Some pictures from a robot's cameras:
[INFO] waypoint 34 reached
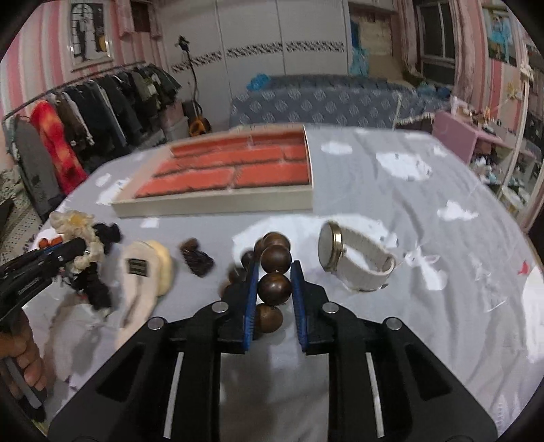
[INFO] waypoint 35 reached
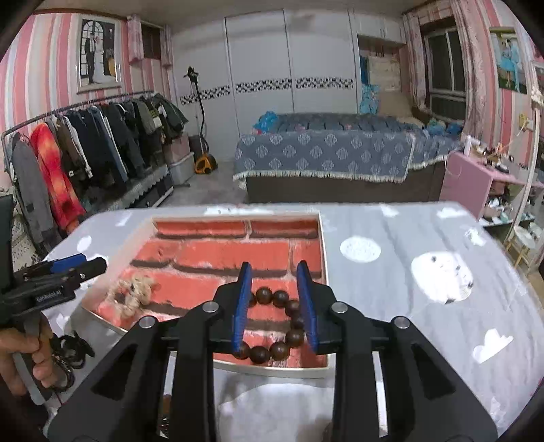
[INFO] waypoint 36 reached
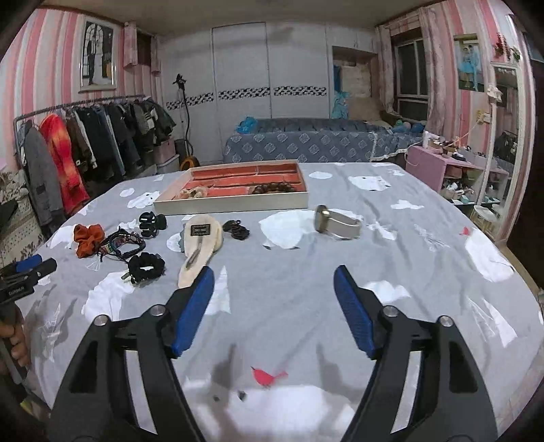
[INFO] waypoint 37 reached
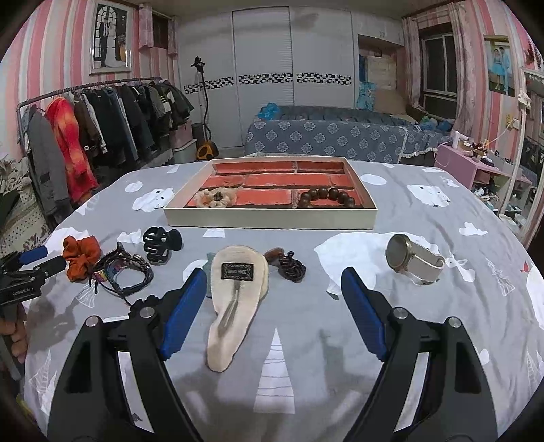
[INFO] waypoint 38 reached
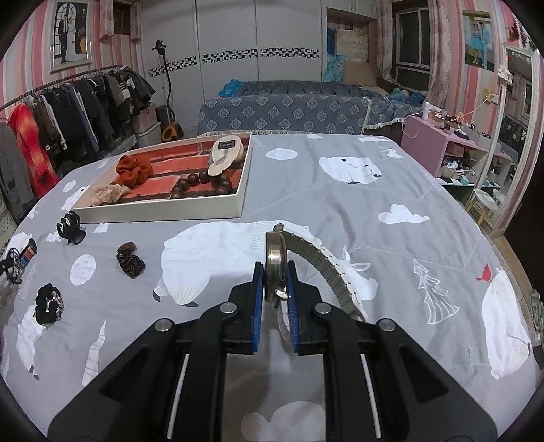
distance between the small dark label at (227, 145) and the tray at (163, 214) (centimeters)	17.4
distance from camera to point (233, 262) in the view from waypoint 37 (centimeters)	19.7
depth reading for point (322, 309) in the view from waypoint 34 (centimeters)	7.2
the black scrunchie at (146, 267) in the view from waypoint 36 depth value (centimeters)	26.3
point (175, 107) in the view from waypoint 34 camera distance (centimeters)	248.5
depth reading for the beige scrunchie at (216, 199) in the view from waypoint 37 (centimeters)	35.4
